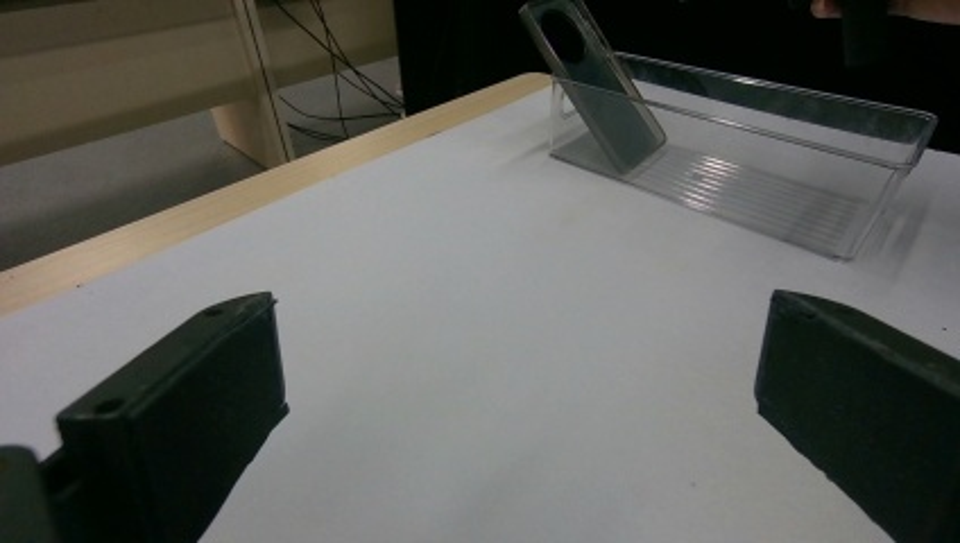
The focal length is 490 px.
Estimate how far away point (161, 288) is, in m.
0.319
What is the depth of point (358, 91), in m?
2.177
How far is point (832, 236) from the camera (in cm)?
33.9
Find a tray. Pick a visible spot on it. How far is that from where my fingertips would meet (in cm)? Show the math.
Where the fingertips would meet: at (522, 304), depth ≈ 11.4 cm
Tray: at (773, 159), depth ≈ 33.3 cm
Ahead = object depth − fingertip depth = 33.3 − 11.4 = 21.9 cm
Right of the fingertips ≈ 19.0 cm
Down from the fingertips ≈ -8.5 cm
Distance = √(ahead² + right² + down²) = √(21.9² + 19.0² + (-8.5)²) = 30.2 cm
